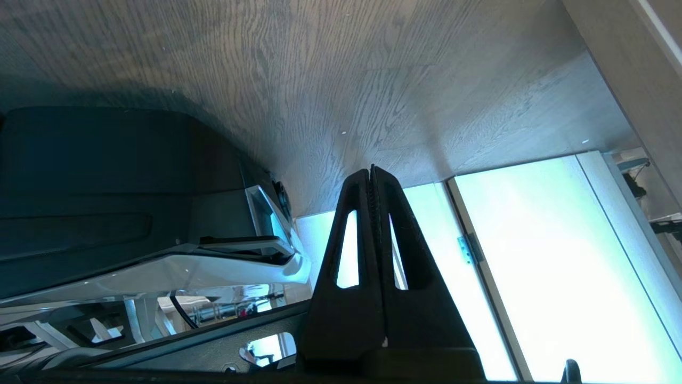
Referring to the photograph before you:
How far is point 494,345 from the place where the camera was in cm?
123.3

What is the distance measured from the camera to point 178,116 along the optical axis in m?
0.43

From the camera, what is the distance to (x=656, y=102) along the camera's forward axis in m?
0.36

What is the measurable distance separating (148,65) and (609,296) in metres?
1.63

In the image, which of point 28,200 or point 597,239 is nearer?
point 28,200

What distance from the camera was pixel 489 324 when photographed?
1.25m

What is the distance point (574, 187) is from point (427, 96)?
1186 mm

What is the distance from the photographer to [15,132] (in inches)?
13.57

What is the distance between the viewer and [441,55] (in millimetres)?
497

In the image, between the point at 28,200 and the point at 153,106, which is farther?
the point at 153,106

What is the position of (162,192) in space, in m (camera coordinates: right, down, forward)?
(-0.194, -0.002, 0.369)

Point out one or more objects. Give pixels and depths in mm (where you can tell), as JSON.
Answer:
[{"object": "floor", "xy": [319, 80], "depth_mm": 474}, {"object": "bright glass door", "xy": [560, 256]}]

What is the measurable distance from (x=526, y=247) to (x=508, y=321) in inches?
11.31

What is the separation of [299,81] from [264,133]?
0.429 feet

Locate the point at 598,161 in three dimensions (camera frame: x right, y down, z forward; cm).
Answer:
(112.5, -14.8, 148.1)

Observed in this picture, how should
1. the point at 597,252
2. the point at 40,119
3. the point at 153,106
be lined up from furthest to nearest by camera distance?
the point at 597,252, the point at 153,106, the point at 40,119

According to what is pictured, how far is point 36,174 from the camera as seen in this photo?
1.075 ft

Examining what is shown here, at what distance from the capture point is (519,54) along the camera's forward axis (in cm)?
55.5
